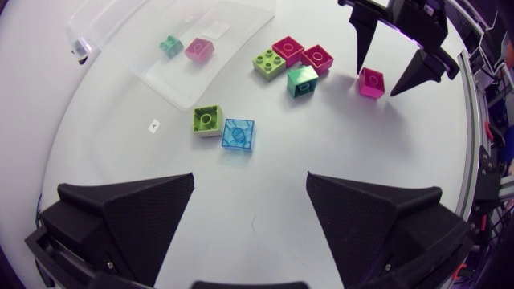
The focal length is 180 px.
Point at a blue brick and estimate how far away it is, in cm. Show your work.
Pixel: (238, 134)
Endpoints: (236, 150), (240, 120)
Size in pixels = sqrt((240 - 236)**2 + (150 - 120)**2) = 30 px
Physical size ~ 3.3 cm
Distance from the camera = focal length * physical size / size in pixels = 180 * 3.3 / 30 = 19.8 cm
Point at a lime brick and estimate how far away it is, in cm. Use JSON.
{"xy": [207, 120], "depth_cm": 21.5}
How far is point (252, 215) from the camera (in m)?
0.186
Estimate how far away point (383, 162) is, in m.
0.178
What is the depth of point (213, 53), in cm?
26.4
